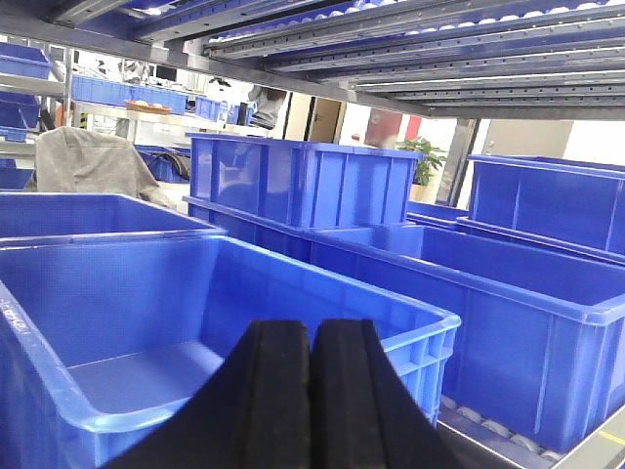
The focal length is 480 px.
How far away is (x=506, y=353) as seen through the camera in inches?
22.31

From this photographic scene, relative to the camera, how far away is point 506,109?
1.352 m

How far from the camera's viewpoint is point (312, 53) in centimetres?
100.7

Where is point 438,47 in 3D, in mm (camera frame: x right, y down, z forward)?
(233, -279, 815)

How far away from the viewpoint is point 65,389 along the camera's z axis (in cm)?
24.9

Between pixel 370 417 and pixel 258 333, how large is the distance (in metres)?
0.033

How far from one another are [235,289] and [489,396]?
1.131 ft

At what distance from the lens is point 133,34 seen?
91.3cm

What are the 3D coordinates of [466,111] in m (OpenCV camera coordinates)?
(0.494, -0.301, 1.442)

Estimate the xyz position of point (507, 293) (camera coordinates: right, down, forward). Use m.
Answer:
(0.238, 0.093, 0.557)

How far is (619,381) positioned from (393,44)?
2.030ft

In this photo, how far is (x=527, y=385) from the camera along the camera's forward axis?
55.2cm

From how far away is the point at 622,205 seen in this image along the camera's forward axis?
34.55 inches

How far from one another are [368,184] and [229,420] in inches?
34.81

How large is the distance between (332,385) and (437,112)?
1549 millimetres

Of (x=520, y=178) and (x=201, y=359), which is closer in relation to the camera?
(x=201, y=359)

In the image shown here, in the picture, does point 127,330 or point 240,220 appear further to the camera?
point 240,220

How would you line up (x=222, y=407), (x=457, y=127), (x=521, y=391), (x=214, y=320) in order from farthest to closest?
(x=457, y=127) > (x=214, y=320) > (x=521, y=391) > (x=222, y=407)

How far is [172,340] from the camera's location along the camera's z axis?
67.2 cm

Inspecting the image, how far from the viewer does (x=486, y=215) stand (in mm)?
1083

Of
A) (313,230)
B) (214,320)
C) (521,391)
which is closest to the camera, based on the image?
(521,391)

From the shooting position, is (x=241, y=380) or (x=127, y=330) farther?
(x=127, y=330)

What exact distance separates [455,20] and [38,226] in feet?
2.573
